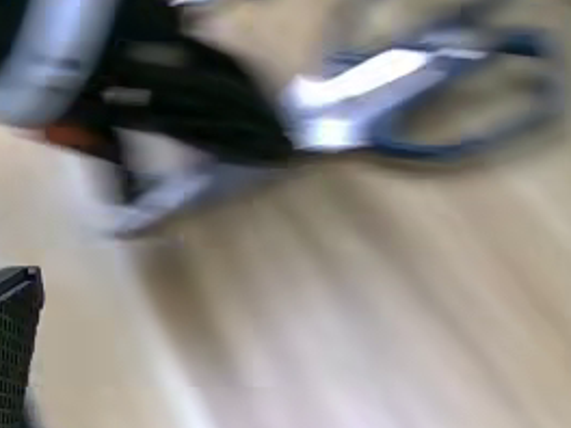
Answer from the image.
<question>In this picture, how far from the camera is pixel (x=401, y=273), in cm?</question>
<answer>29.6 cm</answer>
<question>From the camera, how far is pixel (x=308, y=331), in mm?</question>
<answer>291 mm</answer>
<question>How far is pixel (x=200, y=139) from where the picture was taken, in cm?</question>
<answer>29.1 cm</answer>
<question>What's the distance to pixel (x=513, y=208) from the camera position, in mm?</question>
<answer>302 mm</answer>
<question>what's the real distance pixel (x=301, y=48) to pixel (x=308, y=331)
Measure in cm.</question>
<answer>12.4 cm</answer>
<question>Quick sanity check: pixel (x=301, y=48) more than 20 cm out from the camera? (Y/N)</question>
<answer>Y</answer>
